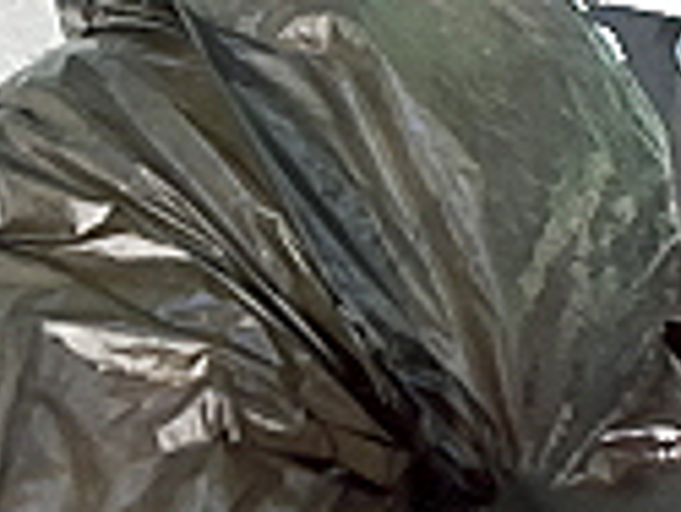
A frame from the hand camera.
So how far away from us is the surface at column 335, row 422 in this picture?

12.7cm

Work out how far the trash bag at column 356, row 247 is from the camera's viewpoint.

12.7cm

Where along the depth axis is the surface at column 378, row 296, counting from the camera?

12.6cm

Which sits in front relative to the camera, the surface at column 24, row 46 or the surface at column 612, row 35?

The surface at column 612, row 35

